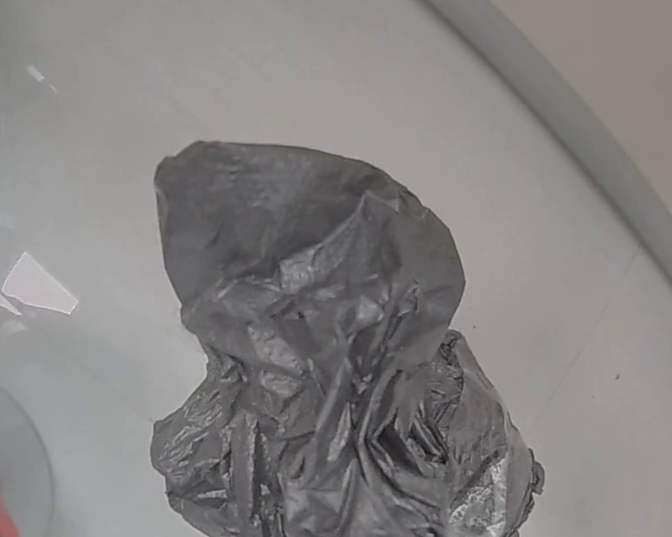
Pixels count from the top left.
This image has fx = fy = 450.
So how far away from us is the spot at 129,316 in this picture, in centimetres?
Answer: That's 34.1 centimetres.
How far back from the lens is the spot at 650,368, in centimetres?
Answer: Approximately 44.0 centimetres.
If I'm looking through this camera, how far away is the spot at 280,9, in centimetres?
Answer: Around 39.0 centimetres.
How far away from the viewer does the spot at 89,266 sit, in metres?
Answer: It's 0.337 metres away.
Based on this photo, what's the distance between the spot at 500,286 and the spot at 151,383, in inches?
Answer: I get 12.6 inches.
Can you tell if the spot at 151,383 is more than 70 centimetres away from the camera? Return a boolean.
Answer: False
